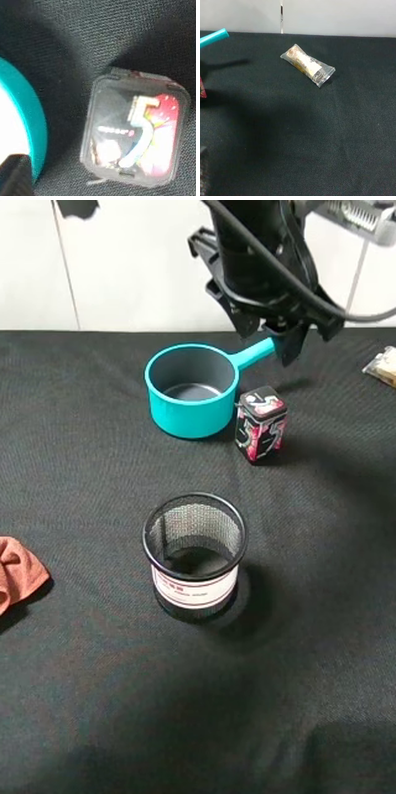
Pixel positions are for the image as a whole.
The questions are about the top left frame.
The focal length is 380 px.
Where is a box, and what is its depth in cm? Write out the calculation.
Position in the image: (134, 127)
Opposite edges: (86, 121), (180, 138)
Apparent size = √((180 − 86)² + (138 − 121)²) = 96 px
Real size ≈ 4.4 cm
Depth = focal length × real size ÷ apparent size = 380 × 4.4 ÷ 96 = 17.4 cm
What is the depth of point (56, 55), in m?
0.260
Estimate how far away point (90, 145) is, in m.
0.178
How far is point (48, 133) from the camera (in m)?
0.258
